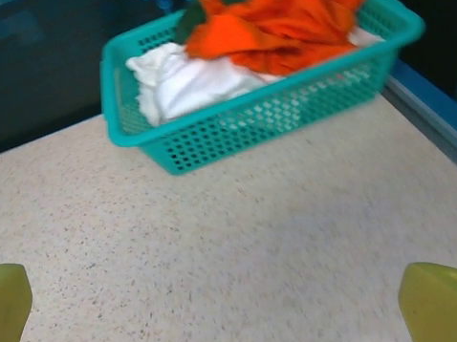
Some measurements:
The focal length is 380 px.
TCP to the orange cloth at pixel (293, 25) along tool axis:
35.5 cm
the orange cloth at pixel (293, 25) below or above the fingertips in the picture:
above
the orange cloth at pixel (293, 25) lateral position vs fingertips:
right 9.0 cm
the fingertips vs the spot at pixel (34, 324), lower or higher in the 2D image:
higher
